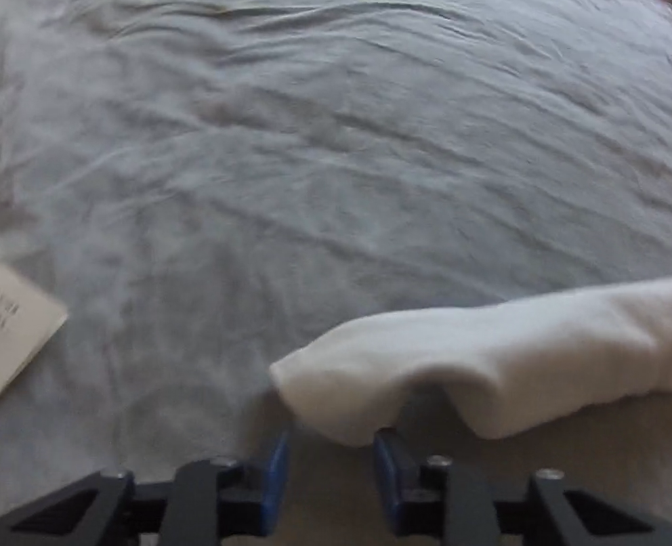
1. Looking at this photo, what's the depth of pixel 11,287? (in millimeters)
190 mm
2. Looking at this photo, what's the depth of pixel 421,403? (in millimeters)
197 mm
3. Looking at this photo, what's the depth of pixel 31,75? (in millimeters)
328 mm
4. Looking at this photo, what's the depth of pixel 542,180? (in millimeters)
317 mm
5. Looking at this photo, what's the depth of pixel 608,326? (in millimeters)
187 mm
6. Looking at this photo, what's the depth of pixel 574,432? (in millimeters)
199 mm
